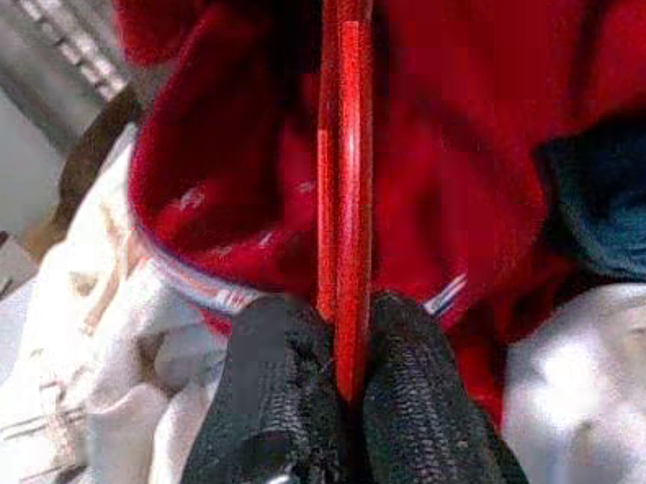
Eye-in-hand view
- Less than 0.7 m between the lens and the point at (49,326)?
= Yes.
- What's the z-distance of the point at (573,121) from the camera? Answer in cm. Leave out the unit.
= 18.0
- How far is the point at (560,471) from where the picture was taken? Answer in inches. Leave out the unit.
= 7.3
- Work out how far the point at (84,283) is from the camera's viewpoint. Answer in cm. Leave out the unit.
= 45.4
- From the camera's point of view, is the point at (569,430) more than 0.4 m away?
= No.
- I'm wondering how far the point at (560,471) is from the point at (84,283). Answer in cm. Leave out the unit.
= 35.9
